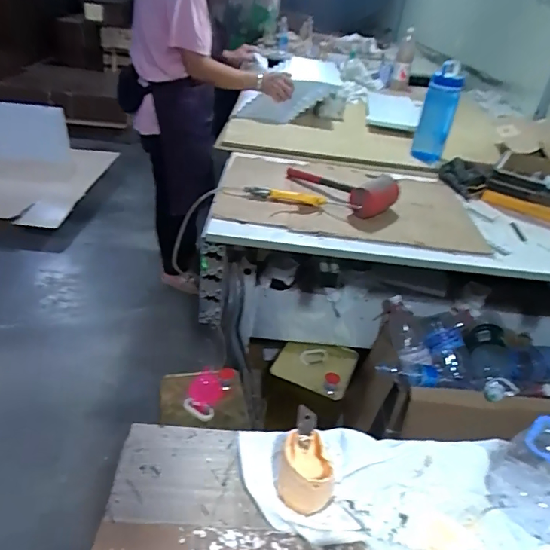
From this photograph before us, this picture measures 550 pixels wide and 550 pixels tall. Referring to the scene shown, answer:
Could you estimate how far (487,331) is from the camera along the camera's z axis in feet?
4.43

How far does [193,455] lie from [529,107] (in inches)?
98.42

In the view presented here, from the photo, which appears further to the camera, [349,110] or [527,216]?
[349,110]

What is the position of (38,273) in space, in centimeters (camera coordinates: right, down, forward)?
(-131.6, -0.6, 253.9)

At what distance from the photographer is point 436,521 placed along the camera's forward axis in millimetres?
447

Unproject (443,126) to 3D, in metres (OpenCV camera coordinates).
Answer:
(0.554, -0.487, 1.504)

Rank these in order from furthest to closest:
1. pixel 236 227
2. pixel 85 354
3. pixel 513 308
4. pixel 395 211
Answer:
pixel 85 354
pixel 513 308
pixel 395 211
pixel 236 227

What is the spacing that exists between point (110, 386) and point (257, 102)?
1.19 m

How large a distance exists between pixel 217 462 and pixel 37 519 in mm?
1252

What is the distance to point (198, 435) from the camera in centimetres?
52.8

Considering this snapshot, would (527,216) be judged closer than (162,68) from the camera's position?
Yes

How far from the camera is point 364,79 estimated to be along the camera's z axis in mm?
2586

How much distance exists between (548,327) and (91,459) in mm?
1578

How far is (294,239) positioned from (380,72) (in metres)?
1.91

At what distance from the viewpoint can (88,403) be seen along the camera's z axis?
169.7 cm

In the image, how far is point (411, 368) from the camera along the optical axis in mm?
1279

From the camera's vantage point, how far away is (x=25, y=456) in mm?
1555

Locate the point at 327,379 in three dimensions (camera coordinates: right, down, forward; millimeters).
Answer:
(166, 330, 1448)

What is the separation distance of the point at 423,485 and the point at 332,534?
0.395ft

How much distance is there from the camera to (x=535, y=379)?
4.280 ft

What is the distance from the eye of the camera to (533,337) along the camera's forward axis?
1.53 meters

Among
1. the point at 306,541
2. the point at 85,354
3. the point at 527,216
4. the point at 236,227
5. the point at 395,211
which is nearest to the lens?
the point at 306,541

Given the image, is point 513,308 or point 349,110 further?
point 349,110
